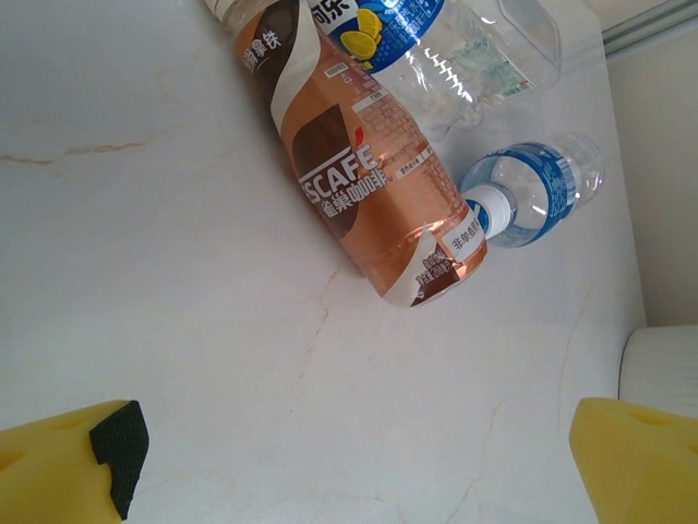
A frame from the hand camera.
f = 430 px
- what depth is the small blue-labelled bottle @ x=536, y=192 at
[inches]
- Its depth is about 10.2 inches.
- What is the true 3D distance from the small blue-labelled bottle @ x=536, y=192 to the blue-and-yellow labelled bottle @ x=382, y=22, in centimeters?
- 13.4 centimeters or so.
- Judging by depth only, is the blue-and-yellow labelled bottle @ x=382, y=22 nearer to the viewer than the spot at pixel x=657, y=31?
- yep
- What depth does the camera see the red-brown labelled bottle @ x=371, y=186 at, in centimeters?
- The camera is 17.3 centimeters from the red-brown labelled bottle @ x=371, y=186.
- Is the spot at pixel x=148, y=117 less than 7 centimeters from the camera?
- nope
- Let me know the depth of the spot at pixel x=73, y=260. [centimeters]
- The spot at pixel x=73, y=260 sits about 14.2 centimeters away.
